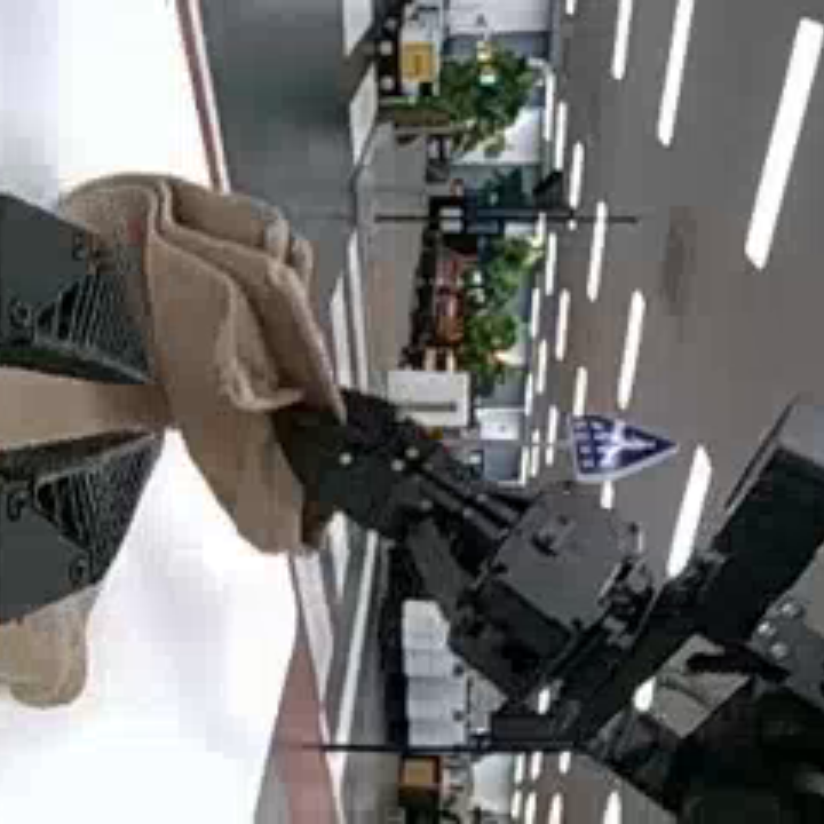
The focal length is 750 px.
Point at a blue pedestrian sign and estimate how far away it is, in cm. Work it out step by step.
Position in the image: (616, 448)
Opposite edges: (575, 449), (674, 449)
Span in the image = 674 - 575 = 99 px
Actual span ≈ 49.6 cm
Distance = focal length × actual span / span in the image = 750 × 49.6 / 99 = 375.8 cm
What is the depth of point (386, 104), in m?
8.458
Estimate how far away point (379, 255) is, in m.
7.779
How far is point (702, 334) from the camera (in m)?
5.267
